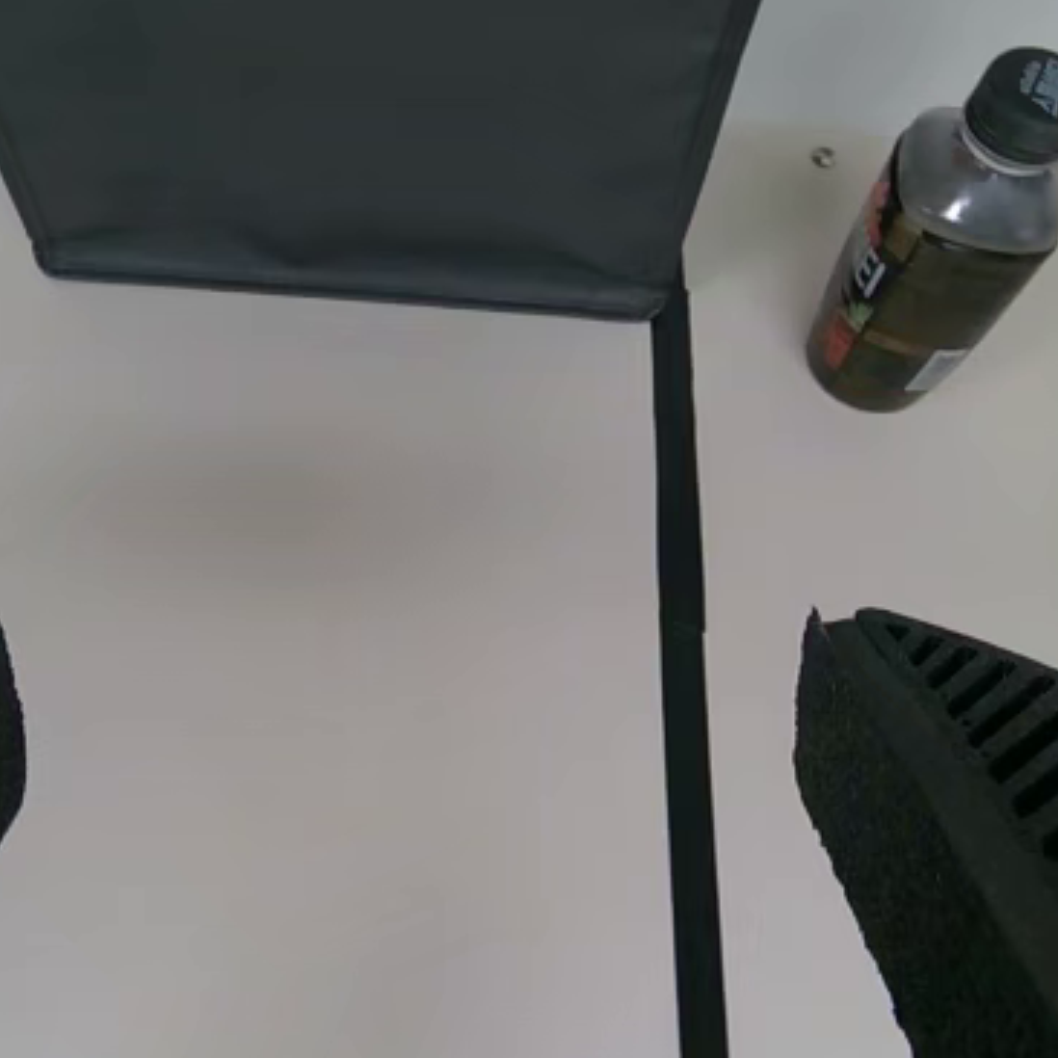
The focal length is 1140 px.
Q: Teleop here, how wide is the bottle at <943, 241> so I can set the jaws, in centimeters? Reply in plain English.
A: For the bottle at <943, 241>, the width is 7.0 centimeters.
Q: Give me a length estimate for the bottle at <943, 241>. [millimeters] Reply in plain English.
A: Judging from the image, the bottle at <943, 241> is about 165 millimeters long.
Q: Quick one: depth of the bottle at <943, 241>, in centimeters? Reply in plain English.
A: The bottle at <943, 241> has a depth from the camera of 43.1 centimeters.
